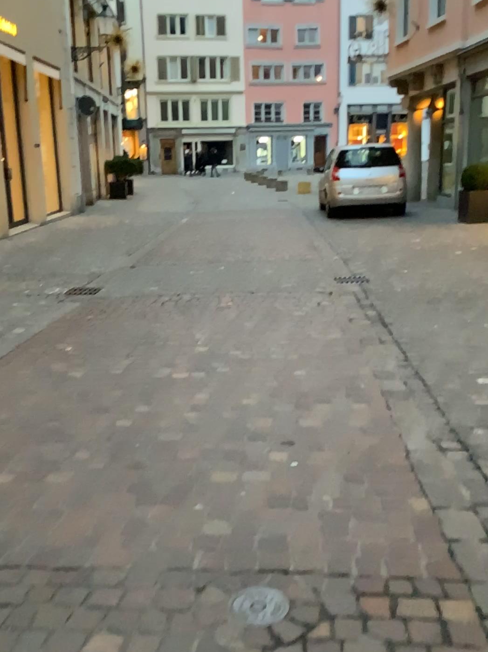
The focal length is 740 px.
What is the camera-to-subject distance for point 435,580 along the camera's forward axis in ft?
7.58

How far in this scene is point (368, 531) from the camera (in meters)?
2.61

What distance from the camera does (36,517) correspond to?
9.01ft

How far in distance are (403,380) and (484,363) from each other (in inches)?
22.5

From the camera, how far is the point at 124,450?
3.35m

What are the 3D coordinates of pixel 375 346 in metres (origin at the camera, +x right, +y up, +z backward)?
(0.88, -0.13, -4.91)

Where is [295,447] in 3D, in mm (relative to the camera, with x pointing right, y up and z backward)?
(232, -549, -3357)

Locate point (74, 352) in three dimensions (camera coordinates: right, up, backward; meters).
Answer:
(-1.13, -0.18, -4.96)

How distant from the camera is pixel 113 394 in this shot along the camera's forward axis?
4123mm

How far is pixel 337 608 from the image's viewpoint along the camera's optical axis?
7.10ft

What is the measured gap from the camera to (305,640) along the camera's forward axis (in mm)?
2024

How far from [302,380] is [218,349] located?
83 cm

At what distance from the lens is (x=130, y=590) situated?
2263 mm

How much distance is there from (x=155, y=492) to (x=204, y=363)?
1.76 m

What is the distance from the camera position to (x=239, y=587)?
7.44ft
